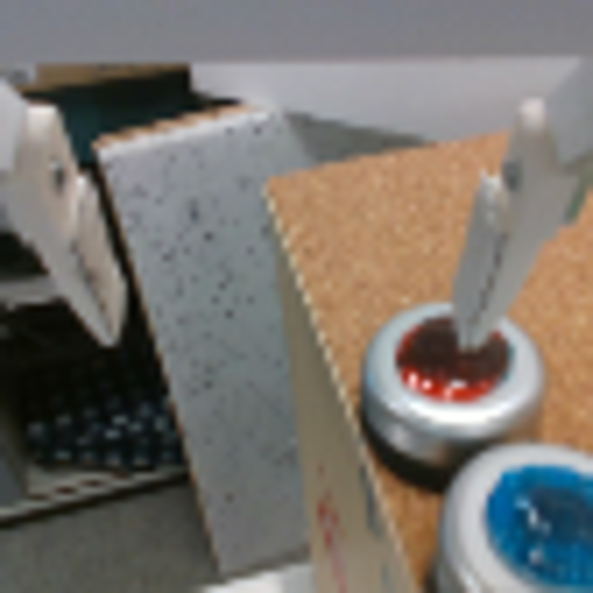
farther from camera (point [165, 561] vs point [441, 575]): Point [165, 561]
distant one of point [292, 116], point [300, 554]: Point [300, 554]
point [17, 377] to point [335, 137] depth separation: 0.78 meters
